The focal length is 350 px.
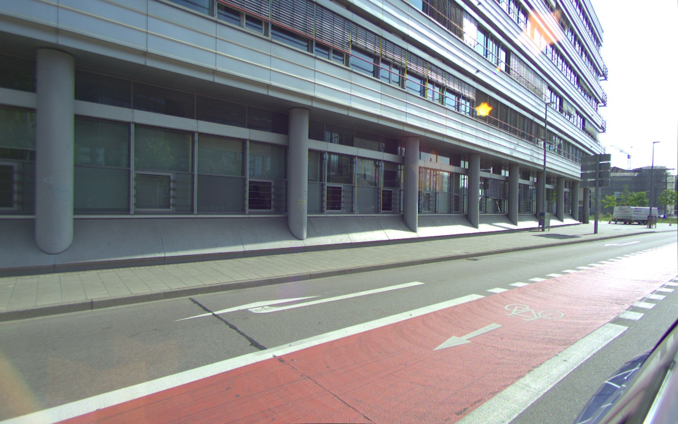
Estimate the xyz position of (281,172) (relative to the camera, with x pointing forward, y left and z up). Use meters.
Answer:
(11.55, 1.76, 1.13)

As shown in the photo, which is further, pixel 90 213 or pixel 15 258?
pixel 90 213

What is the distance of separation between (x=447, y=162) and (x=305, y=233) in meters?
10.4

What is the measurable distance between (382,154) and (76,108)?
998 cm

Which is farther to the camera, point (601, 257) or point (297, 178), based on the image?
point (601, 257)

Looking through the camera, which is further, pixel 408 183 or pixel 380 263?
pixel 408 183

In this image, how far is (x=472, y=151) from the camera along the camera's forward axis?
1894 centimetres

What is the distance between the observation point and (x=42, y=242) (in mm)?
6965

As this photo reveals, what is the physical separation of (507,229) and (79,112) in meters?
21.5

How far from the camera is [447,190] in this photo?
18.3m

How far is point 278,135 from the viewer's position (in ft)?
36.0

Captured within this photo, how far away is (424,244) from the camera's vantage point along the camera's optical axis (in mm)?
13464

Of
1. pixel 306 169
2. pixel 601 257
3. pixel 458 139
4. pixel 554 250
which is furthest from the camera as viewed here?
pixel 458 139

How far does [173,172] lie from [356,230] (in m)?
6.30

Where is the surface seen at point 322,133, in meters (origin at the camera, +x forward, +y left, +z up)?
(12.36, 0.42, 2.51)

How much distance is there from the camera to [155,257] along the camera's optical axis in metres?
8.06

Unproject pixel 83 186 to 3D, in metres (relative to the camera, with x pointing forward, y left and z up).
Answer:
(8.01, 5.72, 0.47)

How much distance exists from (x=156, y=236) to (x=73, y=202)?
1.86 meters

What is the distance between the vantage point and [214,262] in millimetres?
8448

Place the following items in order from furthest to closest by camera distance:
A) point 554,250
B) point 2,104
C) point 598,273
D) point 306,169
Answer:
point 554,250
point 306,169
point 598,273
point 2,104

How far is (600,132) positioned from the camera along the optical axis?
4072cm

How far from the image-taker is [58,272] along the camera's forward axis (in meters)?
6.92

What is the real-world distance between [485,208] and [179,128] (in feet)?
59.8
